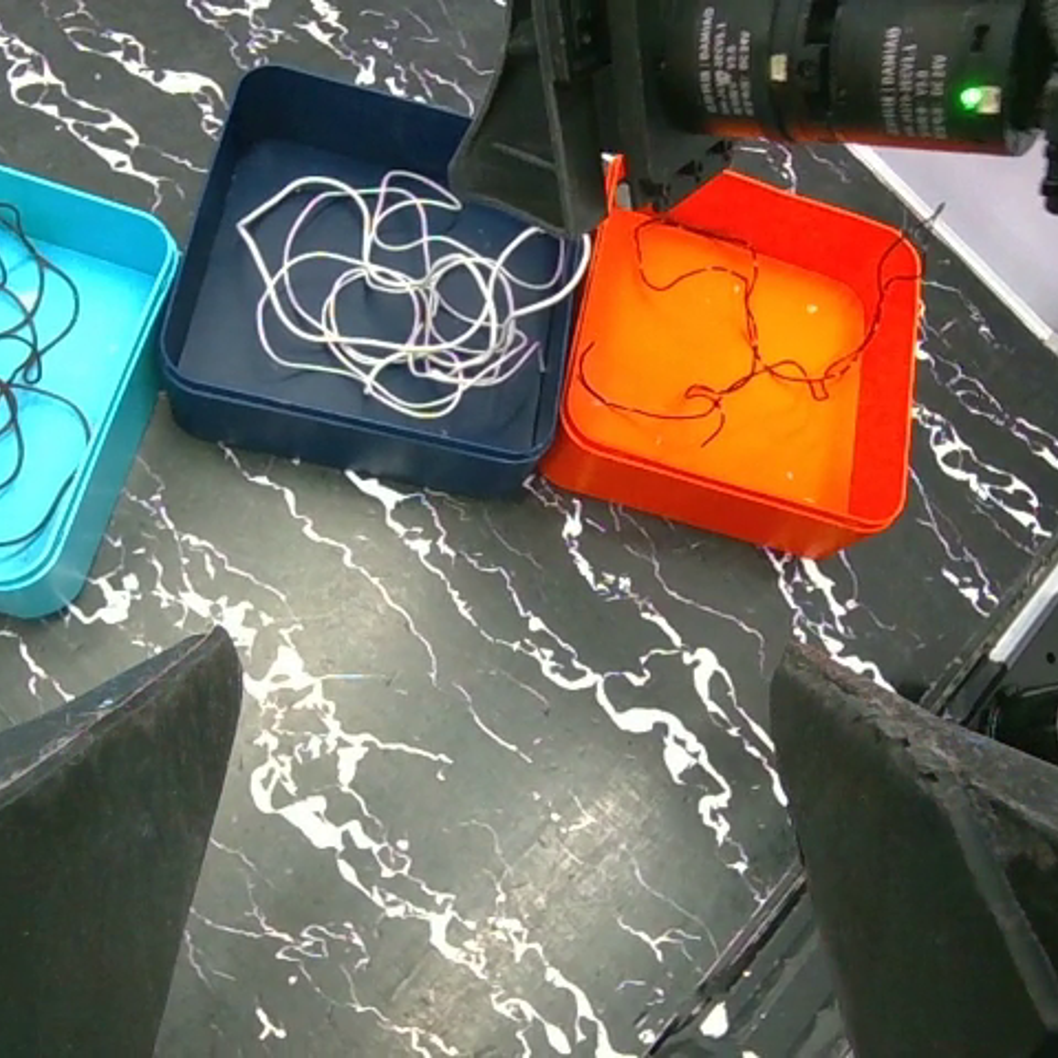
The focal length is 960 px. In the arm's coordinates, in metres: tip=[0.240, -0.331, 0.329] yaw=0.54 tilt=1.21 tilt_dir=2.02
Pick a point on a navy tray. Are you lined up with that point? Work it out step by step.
Navy tray: at (311, 126)
Where the gripper would land if it went straight down: (339, 788)
Offset right in the image ≈ -0.038 m
Offset up in the image ≈ 0.341 m
Image right, in the arm's axes = (cos(yaw), sin(yaw)) = (cos(0.54), sin(0.54)) = (0.858, 0.514)
Image up, in the arm's axes = (-sin(yaw), cos(yaw)) = (-0.514, 0.858)
Move = offset right · image right + offset up · image up = -0.038 · (0.858, 0.514) + 0.341 · (-0.514, 0.858) = (-0.208, 0.273) m
Target = tip + move = (0.240, -0.331) + (-0.208, 0.273) = (0.032, -0.058) m
Length of the move = √((-0.208)² + 0.273²) = 0.343 m
Lined up (within 0.02 m)? 0.343 ≥ 0.02, so no
